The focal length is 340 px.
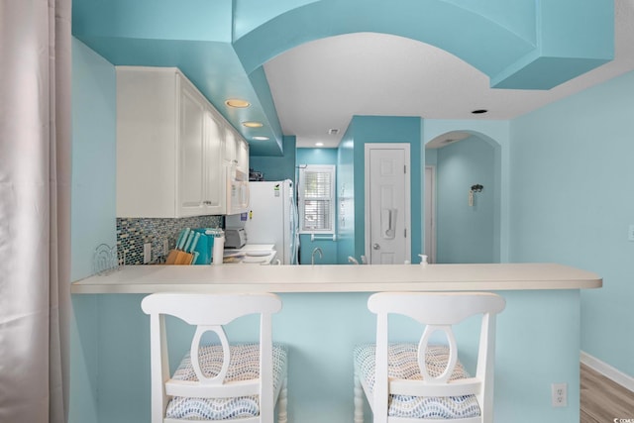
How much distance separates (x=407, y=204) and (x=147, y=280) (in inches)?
124

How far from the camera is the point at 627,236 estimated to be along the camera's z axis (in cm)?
267

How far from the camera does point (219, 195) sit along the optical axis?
2.71m

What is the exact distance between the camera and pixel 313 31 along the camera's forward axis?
160cm

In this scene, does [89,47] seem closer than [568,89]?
Yes

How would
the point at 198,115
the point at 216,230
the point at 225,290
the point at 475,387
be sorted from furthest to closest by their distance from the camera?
the point at 216,230 → the point at 198,115 → the point at 225,290 → the point at 475,387

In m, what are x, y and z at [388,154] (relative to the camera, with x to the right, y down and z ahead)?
(0.86, -0.68, 4.04)

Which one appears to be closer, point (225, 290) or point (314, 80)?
point (225, 290)

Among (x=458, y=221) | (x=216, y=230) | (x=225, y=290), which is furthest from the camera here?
(x=458, y=221)

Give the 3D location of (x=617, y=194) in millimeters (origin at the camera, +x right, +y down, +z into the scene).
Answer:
(2448, -137, 2764)

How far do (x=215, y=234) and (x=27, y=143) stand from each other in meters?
1.58

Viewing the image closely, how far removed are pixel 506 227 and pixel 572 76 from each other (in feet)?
9.41

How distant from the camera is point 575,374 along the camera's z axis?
168 centimetres

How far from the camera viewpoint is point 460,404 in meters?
1.14

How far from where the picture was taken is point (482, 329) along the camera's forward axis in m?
1.11

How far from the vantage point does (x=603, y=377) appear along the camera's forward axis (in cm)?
276

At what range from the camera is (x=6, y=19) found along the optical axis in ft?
3.01

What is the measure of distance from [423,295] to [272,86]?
2.47m

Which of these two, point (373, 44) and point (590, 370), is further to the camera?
point (590, 370)

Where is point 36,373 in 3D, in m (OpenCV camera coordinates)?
(-0.81, 0.47, 0.98)

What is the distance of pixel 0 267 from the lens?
0.94 m

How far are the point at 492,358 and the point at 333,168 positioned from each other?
202 inches

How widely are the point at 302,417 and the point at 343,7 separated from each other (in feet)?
6.24
